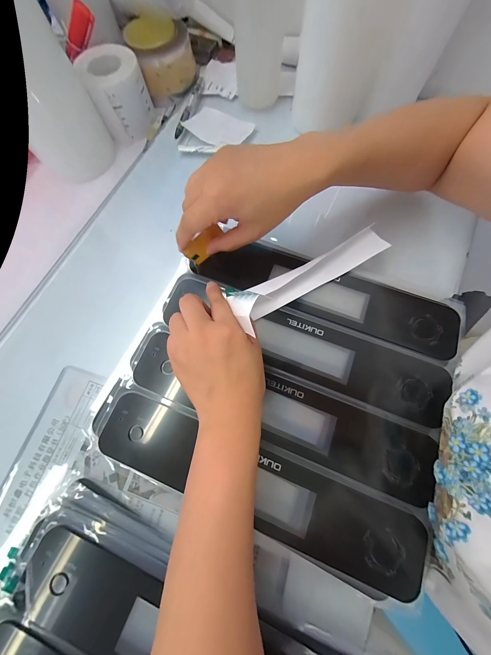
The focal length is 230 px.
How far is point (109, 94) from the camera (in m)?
0.319
